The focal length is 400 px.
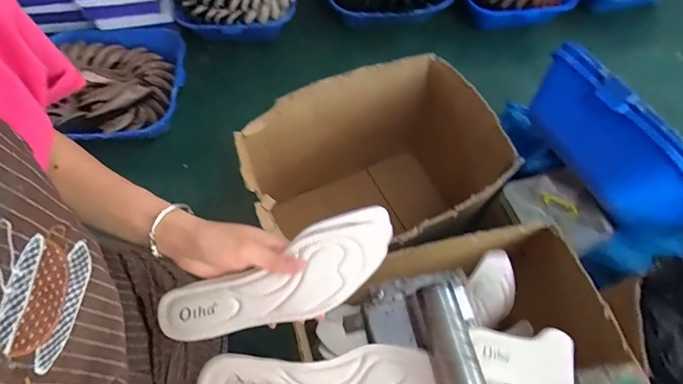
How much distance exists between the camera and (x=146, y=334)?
15.10 inches

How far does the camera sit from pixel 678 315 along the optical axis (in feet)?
3.036

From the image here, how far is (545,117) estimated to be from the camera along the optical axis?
4.352 ft

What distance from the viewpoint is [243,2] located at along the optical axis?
1638mm

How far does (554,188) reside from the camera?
1.116 metres

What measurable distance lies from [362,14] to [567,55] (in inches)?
40.04

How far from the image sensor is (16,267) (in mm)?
232

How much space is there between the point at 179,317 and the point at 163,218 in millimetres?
95

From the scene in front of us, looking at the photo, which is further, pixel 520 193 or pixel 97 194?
pixel 520 193

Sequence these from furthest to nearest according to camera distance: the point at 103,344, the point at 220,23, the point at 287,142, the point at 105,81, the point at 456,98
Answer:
the point at 220,23, the point at 105,81, the point at 287,142, the point at 456,98, the point at 103,344

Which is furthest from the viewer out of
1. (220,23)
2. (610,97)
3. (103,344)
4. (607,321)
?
(220,23)

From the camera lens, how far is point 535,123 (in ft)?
4.546

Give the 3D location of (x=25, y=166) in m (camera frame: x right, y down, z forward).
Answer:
(-0.187, -0.015, 0.236)

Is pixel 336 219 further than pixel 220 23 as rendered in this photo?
No

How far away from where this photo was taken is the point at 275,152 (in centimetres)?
126.1

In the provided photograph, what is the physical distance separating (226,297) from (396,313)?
178 mm

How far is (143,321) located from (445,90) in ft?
3.290

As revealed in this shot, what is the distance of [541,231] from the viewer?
3.009 ft

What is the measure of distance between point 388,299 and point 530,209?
852 mm

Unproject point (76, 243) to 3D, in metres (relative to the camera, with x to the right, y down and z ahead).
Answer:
(-0.183, 0.036, 0.274)

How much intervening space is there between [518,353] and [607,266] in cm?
99.3

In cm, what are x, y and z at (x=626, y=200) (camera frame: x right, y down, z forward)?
(81.0, 2.5, 113.2)

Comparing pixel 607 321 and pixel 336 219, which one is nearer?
pixel 336 219
